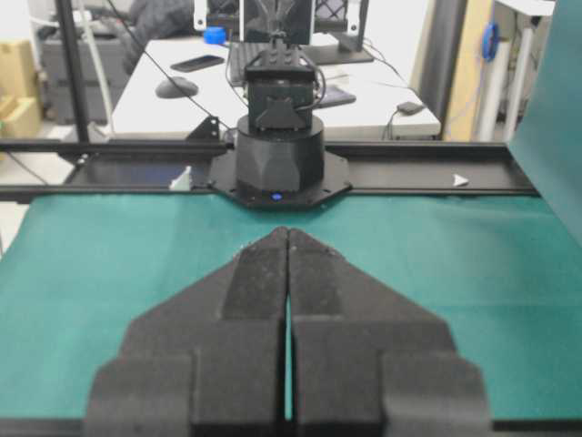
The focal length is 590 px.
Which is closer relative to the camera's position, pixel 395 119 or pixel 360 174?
pixel 360 174

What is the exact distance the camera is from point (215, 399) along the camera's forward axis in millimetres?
79

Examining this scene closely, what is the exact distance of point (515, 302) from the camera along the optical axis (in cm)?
62.8

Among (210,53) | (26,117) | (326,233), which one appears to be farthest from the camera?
(26,117)

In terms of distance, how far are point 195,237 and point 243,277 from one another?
62.3 centimetres

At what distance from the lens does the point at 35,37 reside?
3.294m

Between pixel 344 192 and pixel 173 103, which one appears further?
pixel 173 103

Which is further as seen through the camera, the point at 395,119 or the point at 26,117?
the point at 26,117

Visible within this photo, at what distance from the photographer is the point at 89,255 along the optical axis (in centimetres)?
69.0

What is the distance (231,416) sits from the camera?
0.079 m

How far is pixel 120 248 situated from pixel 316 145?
0.287 meters

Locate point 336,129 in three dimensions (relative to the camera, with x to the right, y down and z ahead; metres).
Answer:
(0.094, -0.185, 1.121)

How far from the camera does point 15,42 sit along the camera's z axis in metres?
3.162

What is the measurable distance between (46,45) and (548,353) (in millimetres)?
3190

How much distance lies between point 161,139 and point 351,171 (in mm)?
310

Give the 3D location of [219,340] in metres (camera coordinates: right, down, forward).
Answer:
(-0.010, 0.017, 0.088)

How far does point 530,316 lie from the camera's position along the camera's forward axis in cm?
60.8

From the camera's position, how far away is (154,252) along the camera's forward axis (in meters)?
0.696

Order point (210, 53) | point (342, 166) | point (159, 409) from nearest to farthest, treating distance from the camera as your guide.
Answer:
point (159, 409)
point (342, 166)
point (210, 53)

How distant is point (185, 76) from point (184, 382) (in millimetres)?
1350

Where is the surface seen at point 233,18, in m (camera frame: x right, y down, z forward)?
(-0.070, -0.269, 0.763)

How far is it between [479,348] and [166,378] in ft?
1.743

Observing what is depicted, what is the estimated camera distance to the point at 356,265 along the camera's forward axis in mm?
683
